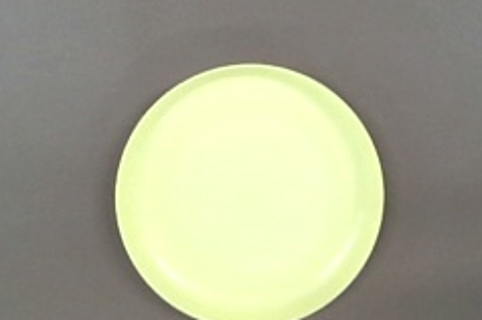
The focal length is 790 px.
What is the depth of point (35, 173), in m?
0.55
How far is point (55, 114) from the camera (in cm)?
54.4
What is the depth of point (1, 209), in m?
0.55
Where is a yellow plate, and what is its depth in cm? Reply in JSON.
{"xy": [250, 175], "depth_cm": 54.6}
